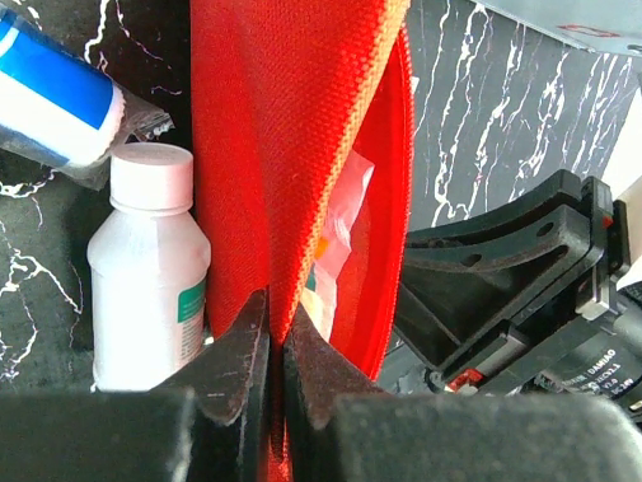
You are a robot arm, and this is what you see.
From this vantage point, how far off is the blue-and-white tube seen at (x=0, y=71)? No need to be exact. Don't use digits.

five inches

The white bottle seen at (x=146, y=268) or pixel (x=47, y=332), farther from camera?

pixel (x=47, y=332)

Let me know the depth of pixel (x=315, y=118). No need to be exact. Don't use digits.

four inches

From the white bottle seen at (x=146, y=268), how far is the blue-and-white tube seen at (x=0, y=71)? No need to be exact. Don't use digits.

three inches

